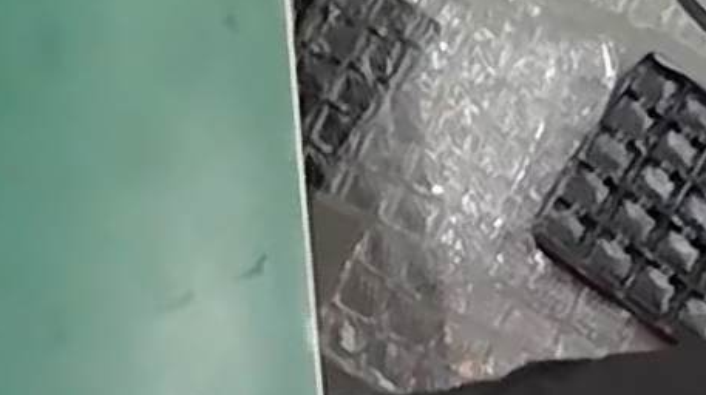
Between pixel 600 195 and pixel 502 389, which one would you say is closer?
pixel 502 389

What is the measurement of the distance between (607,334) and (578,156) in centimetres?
18.9

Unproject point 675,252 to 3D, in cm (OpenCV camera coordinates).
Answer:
(33.6, 5.7, 110.7)

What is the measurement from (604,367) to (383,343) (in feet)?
1.889

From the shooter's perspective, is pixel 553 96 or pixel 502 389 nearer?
pixel 502 389

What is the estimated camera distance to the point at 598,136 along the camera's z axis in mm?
1140

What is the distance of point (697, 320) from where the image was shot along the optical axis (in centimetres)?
109.1

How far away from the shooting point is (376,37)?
3.781 ft

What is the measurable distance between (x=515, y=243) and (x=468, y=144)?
4.53 inches

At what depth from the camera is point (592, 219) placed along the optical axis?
1111mm

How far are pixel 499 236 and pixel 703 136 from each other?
248mm

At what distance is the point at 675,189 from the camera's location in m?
1.127

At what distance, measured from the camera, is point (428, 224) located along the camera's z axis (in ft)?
3.671

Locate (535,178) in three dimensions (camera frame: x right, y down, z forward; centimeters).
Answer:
(19.4, -2.1, 112.9)

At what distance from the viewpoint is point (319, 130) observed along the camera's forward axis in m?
1.123

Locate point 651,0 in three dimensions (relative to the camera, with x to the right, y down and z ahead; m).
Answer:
(0.332, -0.219, 1.176)

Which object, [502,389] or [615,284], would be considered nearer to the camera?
[502,389]

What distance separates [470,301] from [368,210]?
143 mm

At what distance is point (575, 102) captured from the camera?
1149mm

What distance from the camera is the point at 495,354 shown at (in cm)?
111.2

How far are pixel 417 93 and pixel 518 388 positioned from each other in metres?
0.637
